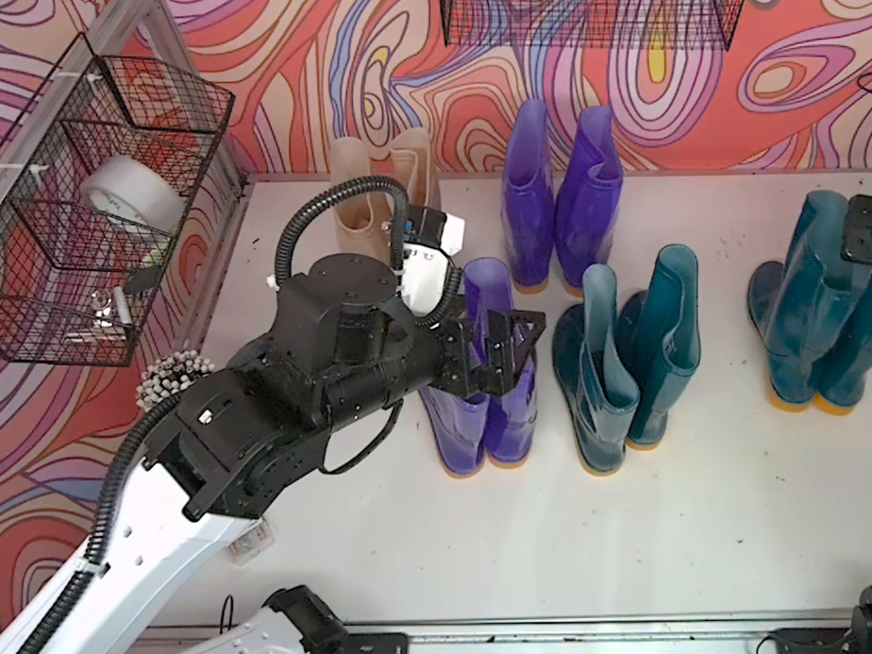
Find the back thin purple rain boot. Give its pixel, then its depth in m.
(528, 185), 0.854 m
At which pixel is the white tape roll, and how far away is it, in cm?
(132, 190), 75.2 cm
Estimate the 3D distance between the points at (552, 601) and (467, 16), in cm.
80.5
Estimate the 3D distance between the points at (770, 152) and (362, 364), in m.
0.989
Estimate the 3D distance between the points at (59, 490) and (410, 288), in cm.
59.2
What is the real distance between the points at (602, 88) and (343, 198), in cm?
79.6
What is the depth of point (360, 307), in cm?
43.7
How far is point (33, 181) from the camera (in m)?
0.722
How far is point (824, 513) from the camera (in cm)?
86.8
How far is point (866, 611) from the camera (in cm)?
67.8
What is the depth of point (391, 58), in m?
1.093
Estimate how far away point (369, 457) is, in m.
0.534
